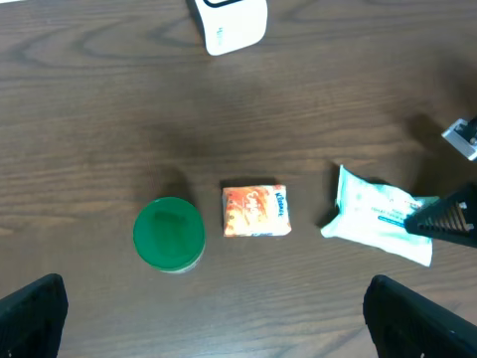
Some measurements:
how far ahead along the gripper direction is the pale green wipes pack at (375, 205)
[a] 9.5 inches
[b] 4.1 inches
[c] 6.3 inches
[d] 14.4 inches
a

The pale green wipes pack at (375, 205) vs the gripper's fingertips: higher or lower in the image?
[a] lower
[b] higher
b

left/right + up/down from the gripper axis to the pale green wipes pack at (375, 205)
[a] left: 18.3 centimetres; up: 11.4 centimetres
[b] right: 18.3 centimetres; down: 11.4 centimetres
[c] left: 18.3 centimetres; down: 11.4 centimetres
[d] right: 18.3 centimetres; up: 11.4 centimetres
b

